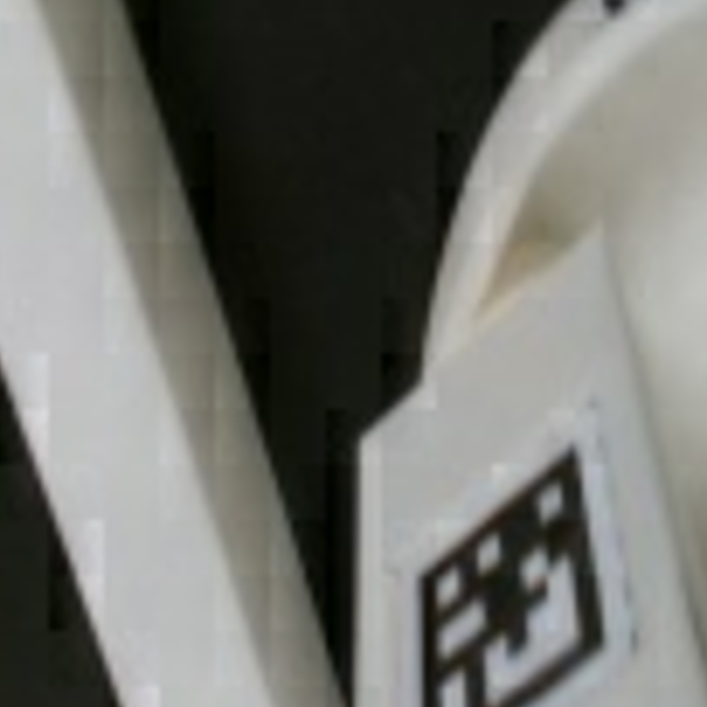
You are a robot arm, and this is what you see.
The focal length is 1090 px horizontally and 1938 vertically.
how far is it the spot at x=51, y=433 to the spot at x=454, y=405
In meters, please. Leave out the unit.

0.058

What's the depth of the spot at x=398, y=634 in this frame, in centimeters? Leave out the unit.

11.7

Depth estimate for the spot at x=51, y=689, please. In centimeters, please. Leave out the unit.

19.6

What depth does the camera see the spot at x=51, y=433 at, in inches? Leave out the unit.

6.1

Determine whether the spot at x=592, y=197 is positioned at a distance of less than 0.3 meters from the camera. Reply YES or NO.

YES

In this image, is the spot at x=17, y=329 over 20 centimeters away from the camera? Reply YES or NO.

NO

